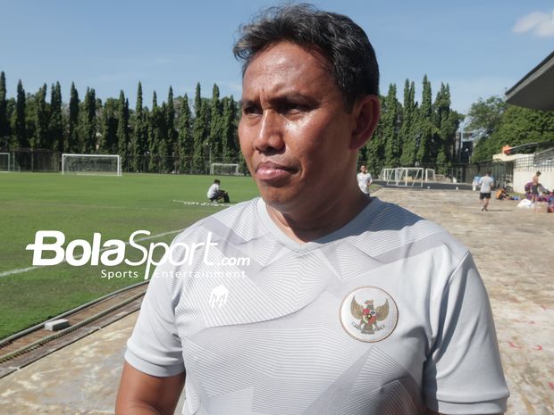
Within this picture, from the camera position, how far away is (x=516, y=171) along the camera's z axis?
2084 inches

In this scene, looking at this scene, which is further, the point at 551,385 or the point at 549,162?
the point at 549,162

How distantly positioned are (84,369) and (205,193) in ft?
88.3

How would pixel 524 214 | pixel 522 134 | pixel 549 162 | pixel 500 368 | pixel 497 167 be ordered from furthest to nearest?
pixel 522 134 → pixel 497 167 → pixel 549 162 → pixel 524 214 → pixel 500 368

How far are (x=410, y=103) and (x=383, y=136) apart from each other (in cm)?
596

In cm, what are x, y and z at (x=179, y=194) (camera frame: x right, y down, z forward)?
(-501, -69, 2959)

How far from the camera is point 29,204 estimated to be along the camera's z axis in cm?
2029

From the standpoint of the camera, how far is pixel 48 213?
17375mm

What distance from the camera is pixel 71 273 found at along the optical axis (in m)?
8.78

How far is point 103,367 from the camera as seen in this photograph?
4.94m

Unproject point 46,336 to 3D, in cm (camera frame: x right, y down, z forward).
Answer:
(-227, 128, 569)

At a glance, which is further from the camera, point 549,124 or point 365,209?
point 549,124

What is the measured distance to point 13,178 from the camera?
45931 millimetres

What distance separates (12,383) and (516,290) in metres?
7.09

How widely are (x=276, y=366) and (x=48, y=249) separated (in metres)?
10.5

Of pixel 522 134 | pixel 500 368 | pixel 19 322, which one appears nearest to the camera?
pixel 500 368

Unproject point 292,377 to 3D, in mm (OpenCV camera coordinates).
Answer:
(41, 445, 1520)

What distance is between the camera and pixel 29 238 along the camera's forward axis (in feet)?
39.7

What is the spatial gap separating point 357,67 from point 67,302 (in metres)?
6.32

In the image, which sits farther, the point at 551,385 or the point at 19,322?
the point at 19,322

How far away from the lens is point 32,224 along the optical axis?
14.6 m

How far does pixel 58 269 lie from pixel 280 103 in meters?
8.23

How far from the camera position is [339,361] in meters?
1.49
